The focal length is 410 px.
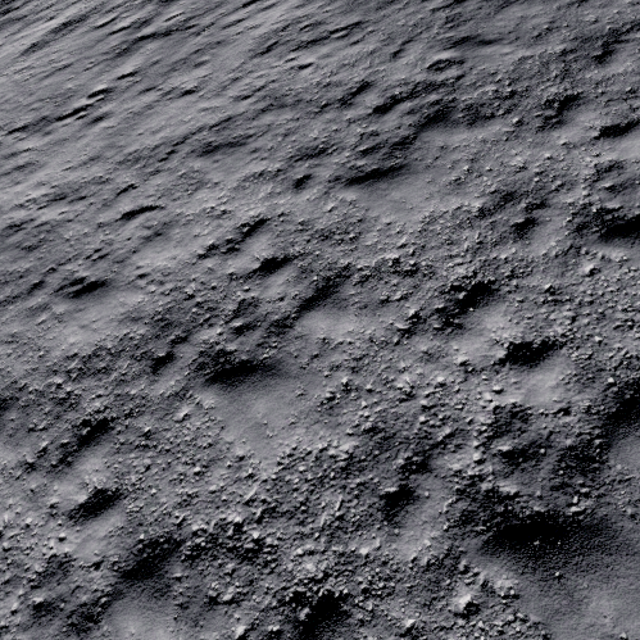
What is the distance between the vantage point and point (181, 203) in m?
8.69

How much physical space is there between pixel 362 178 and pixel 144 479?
5820 mm

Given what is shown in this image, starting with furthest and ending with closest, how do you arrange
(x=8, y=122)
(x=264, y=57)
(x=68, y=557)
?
(x=8, y=122) > (x=264, y=57) > (x=68, y=557)

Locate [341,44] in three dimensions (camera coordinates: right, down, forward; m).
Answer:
(0.56, -6.91, 9.99)

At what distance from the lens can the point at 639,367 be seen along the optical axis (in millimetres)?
4368

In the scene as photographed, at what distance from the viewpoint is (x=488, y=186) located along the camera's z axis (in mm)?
6286

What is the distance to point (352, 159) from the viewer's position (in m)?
7.64

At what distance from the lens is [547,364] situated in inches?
185

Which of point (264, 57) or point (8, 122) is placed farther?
point (8, 122)

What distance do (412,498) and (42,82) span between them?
19.8 m

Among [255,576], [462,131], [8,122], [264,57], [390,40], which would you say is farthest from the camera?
[8,122]

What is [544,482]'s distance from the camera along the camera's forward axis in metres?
4.17

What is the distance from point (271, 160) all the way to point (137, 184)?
11.2 feet

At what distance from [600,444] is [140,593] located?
212 inches

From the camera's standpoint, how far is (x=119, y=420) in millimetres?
6306

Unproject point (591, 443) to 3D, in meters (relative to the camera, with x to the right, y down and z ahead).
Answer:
(2.86, 1.29, 4.19)

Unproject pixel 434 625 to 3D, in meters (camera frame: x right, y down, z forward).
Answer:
(1.09, 2.89, 3.94)

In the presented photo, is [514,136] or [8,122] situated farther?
[8,122]

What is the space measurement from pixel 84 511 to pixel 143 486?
34.4 inches

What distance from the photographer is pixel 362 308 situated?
19.4 feet

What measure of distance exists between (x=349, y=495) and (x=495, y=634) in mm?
1815

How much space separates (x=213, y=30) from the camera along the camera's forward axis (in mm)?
13220

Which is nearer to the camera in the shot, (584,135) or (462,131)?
(584,135)
